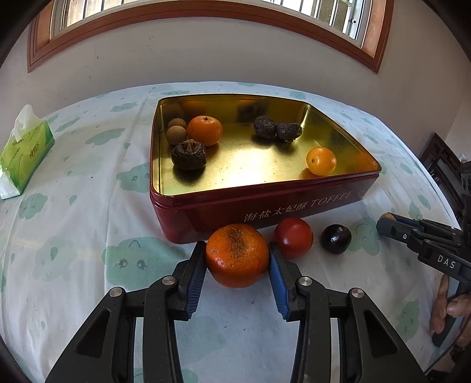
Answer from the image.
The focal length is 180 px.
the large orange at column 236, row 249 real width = 4 centimeters
